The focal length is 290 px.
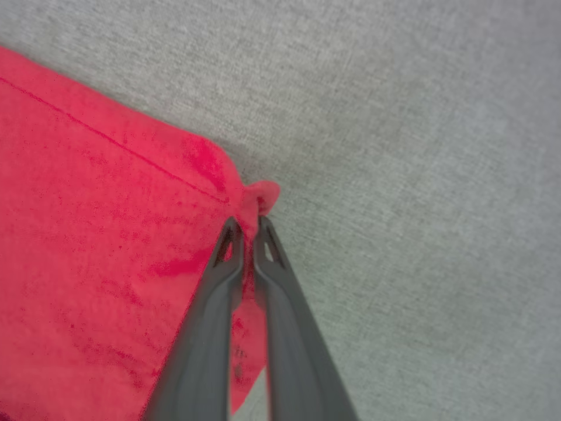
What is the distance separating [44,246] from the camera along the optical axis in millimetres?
107

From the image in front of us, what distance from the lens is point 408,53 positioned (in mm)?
118

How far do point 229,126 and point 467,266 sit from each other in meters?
0.12

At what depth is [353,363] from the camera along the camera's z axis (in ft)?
0.44

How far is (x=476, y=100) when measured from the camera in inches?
4.89

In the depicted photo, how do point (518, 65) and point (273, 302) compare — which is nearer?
point (273, 302)

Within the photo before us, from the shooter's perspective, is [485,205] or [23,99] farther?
[485,205]

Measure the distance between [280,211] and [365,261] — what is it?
0.139 ft

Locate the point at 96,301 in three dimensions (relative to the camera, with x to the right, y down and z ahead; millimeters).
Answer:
(-79, 39, 113)

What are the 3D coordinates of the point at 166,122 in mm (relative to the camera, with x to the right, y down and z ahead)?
(-45, -35, 107)

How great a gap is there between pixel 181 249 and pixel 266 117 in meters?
0.06

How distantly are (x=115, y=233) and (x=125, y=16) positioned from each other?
0.09 meters

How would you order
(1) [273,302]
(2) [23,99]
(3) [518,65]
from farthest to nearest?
(3) [518,65]
(2) [23,99]
(1) [273,302]

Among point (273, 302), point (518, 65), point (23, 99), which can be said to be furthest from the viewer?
point (518, 65)

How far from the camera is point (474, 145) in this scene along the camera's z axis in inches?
4.97

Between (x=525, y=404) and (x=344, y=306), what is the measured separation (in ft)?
0.37

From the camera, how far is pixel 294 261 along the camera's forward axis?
0.12 meters

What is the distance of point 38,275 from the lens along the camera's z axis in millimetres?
108

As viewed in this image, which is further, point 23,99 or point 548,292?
point 548,292

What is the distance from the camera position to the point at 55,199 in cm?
10.4

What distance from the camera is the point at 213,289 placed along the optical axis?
2.74 inches

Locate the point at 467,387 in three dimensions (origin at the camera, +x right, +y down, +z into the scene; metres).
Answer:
(0.089, 0.085, 0.145)
